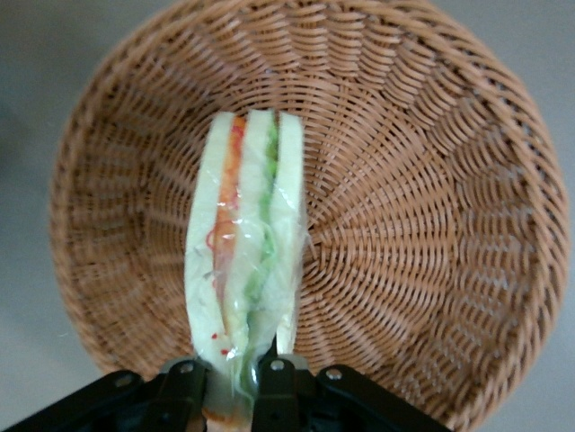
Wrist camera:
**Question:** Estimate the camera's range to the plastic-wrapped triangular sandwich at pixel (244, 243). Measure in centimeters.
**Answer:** about 14.3cm

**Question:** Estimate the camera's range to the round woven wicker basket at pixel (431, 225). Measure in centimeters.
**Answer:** about 21.8cm

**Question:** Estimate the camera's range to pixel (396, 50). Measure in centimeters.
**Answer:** about 17.8cm

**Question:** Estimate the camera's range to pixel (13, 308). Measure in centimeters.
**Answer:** about 29.6cm

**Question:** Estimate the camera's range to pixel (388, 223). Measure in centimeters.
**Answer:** about 22.2cm

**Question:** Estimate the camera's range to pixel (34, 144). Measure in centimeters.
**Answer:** about 26.3cm

